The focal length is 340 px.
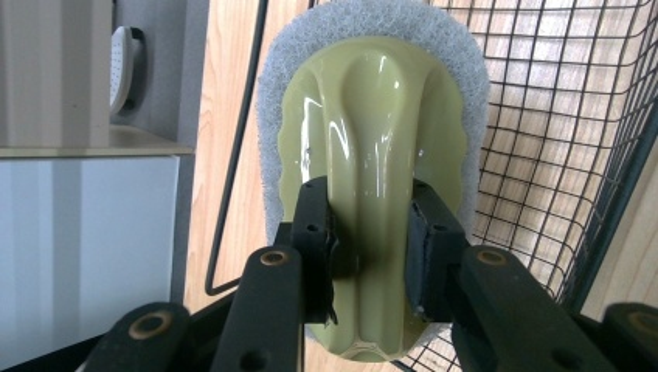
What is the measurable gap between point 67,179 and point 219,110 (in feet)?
3.336

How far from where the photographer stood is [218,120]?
35.1cm

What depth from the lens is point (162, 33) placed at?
1.501 metres

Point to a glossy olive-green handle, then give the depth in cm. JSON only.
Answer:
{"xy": [373, 140], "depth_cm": 8.5}

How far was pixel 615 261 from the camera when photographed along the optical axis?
171 millimetres

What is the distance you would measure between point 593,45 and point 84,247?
141.1 cm

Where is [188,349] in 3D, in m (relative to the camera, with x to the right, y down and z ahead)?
(-0.024, 0.028, 0.058)

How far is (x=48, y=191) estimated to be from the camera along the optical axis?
103.4cm

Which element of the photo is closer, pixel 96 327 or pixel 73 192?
pixel 73 192

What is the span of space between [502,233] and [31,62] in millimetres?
1278

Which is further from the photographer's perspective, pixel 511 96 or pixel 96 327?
pixel 96 327

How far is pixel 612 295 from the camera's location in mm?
173

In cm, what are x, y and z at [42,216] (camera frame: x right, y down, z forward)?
(-89.0, 9.3, 103.7)

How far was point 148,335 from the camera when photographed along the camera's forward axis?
0.180 ft

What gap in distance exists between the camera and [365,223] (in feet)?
0.288

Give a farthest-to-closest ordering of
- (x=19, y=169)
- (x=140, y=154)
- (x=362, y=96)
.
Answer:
1. (x=140, y=154)
2. (x=19, y=169)
3. (x=362, y=96)

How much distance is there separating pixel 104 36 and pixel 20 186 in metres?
0.529

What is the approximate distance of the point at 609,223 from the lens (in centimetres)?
10.4
